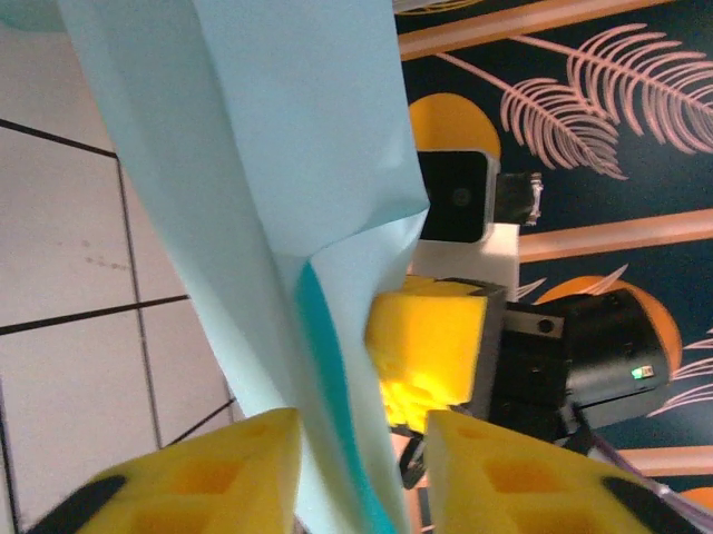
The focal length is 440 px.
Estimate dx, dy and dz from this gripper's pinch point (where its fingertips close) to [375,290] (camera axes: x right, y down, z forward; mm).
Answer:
(5, -28, 38)

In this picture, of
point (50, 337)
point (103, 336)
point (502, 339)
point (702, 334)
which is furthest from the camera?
point (702, 334)

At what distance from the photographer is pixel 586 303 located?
0.246m

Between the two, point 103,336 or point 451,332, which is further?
point 103,336

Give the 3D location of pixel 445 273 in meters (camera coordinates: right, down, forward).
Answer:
(0.044, 0.002, 0.217)

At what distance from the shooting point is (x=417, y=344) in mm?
129

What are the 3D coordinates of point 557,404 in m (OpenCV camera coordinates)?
(0.084, 0.056, 0.181)

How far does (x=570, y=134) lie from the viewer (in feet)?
2.180

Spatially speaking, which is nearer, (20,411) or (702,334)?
(20,411)

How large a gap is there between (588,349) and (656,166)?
556mm

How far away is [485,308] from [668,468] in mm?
724

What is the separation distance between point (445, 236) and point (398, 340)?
0.299ft

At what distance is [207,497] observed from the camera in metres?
0.059

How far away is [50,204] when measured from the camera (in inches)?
9.23

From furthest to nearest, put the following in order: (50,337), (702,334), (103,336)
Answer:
1. (702,334)
2. (103,336)
3. (50,337)

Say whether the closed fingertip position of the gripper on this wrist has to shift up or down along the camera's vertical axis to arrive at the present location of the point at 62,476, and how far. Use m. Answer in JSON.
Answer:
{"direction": "down", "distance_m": 0.071}

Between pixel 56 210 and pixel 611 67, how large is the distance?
28.94 inches

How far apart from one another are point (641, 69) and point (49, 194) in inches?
29.80

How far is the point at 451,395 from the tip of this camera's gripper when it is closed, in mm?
44

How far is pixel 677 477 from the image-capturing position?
2.122 ft

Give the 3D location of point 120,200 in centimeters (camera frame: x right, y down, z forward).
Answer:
(-15.4, -4.5, 28.9)

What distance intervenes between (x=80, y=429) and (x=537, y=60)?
0.735 m

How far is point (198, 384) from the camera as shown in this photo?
351 mm

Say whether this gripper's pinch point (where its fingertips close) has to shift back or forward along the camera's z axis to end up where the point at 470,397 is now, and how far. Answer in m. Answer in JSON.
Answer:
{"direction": "forward", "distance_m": 0.039}

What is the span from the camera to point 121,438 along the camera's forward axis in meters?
0.263

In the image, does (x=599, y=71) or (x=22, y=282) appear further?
(x=599, y=71)

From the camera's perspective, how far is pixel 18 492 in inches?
7.81
